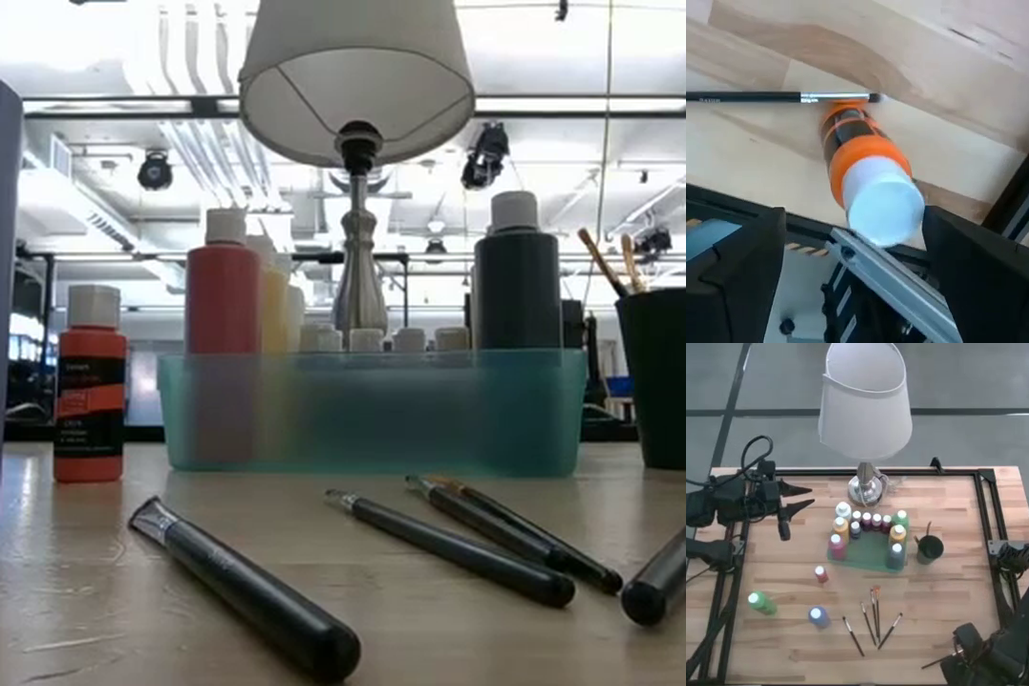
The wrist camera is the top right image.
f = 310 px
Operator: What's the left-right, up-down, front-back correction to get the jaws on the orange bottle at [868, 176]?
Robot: right: 0.002 m, up: 0.016 m, forward: 0.004 m
